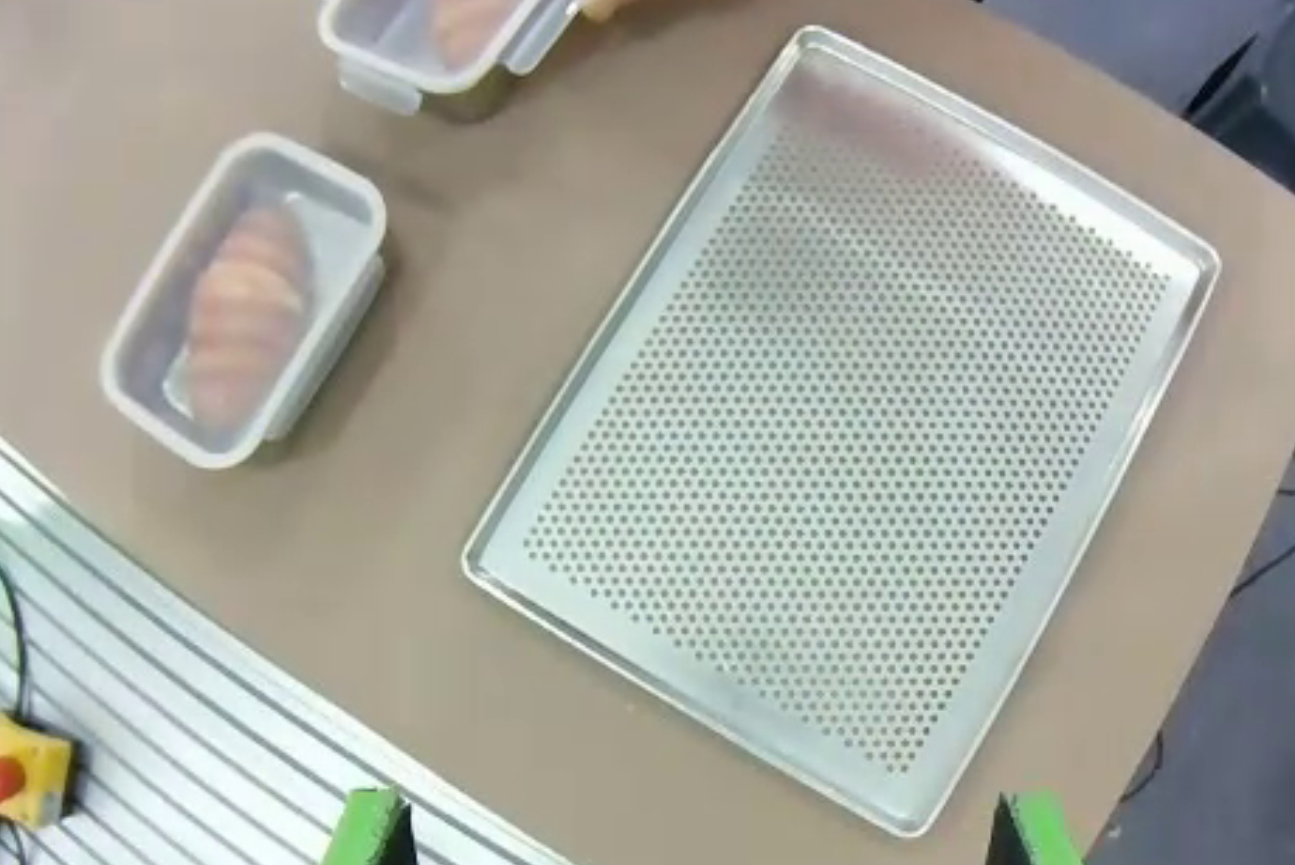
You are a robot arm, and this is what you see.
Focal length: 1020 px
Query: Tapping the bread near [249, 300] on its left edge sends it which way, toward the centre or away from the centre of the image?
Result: Toward the centre
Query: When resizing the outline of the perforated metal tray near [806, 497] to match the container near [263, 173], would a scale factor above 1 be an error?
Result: Yes
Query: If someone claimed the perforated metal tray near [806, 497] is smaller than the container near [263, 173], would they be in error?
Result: Yes
